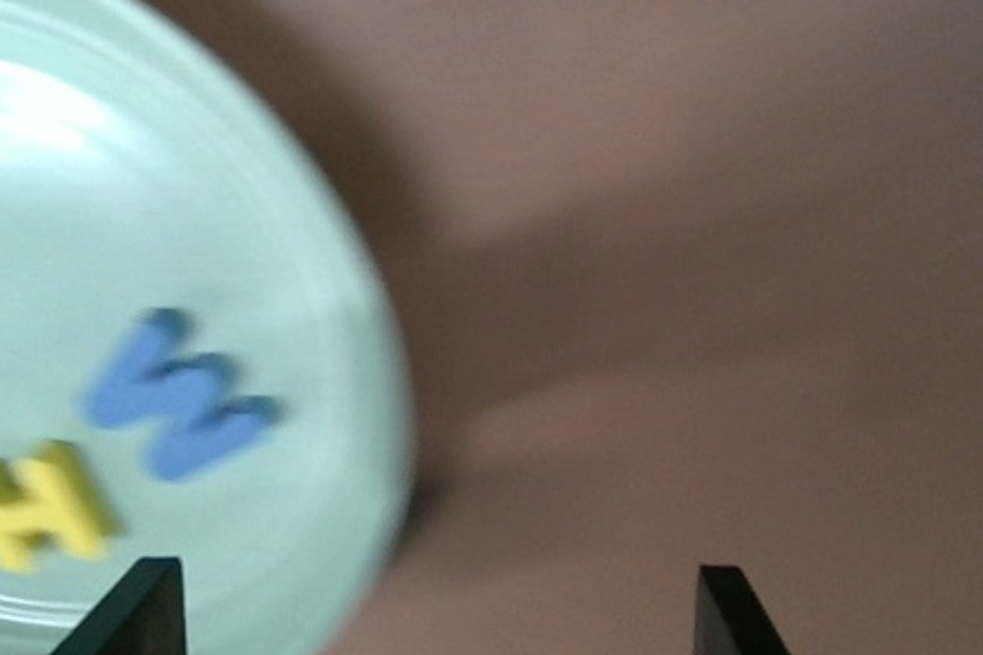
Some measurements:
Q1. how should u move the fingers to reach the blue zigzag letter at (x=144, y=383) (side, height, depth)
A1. Move the gripper 6.9 cm to the left, 3.6 cm up and 3.4 cm forward.

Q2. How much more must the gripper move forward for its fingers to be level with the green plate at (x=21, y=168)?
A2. Something like 2.9 cm.

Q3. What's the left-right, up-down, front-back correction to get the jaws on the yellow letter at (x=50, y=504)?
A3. Shift 9.9 cm to the left, 0.4 cm up and 4.6 cm forward.

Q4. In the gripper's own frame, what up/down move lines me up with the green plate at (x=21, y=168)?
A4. The TCP, moving up or down in the gripper frame to center on the green plate at (x=21, y=168), needs to go 8.4 cm up.

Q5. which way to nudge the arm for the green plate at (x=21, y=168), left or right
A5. Left, that's it.

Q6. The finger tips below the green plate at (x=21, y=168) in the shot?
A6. Yes.

